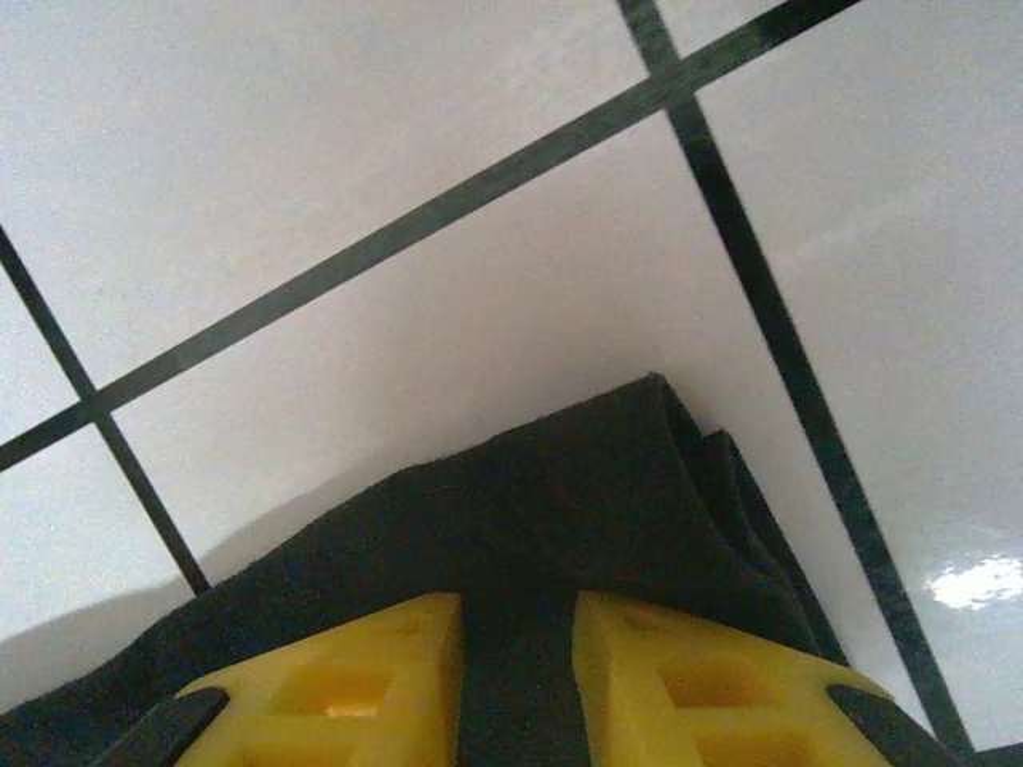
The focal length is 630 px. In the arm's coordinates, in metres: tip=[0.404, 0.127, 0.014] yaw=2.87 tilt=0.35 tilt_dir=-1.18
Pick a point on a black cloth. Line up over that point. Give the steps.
Black cloth: at (609, 496)
Spot straight below the gripper: (524, 623)
Offset right in the picture ≈ 0.013 m
Offset up in the picture ≈ 0.021 m
Picture right, in the arm's axes = (cos(yaw), sin(yaw)) = (cos(2.87), sin(2.87)) = (-0.963, 0.268)
Picture up, in the arm's axes = (-sin(yaw), cos(yaw)) = (-0.268, -0.963)
Move = offset right · picture right + offset up · picture up = 0.013 · (-0.963, 0.268) + 0.021 · (-0.268, -0.963) = (-0.018, -0.017) m
Target = tip + move = (0.404, 0.127) + (-0.018, -0.017) = (0.386, 0.110) m
Distance to move = √((-0.018)² + (-0.017)²) = 0.025 m
Lined up to begin with (within 0.02 m)? 0.025 ≥ 0.02, so no
